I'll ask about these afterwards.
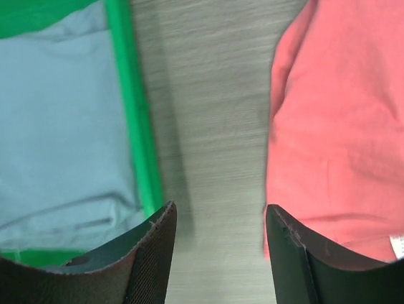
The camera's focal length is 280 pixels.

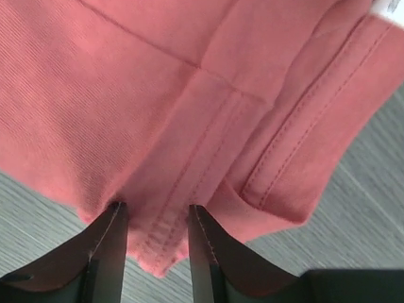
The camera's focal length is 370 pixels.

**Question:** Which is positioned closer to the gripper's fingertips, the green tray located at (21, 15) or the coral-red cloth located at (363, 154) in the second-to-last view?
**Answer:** The coral-red cloth.

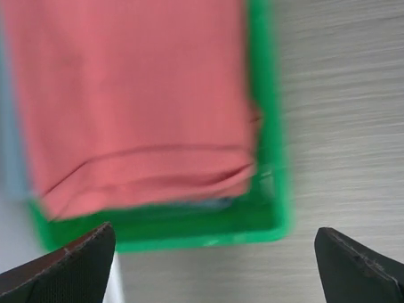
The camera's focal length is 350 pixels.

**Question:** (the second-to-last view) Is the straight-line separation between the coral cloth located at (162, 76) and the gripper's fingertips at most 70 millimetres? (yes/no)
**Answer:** Yes.

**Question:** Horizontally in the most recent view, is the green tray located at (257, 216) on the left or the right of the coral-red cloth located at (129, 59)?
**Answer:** Right.

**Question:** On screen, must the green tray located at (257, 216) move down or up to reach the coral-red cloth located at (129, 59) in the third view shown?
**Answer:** Up.

